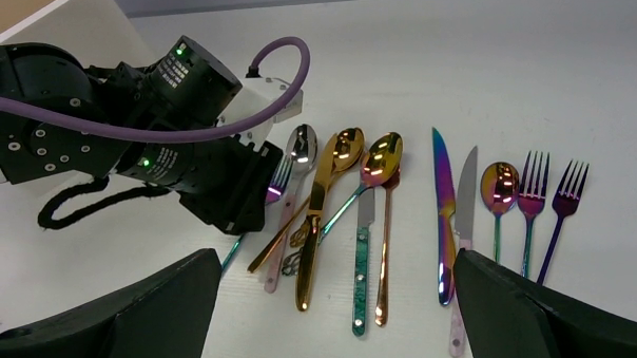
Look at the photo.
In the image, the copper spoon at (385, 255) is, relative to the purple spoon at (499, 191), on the left.
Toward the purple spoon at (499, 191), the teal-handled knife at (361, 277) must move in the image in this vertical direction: up.
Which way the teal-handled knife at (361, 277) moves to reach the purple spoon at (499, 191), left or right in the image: right.
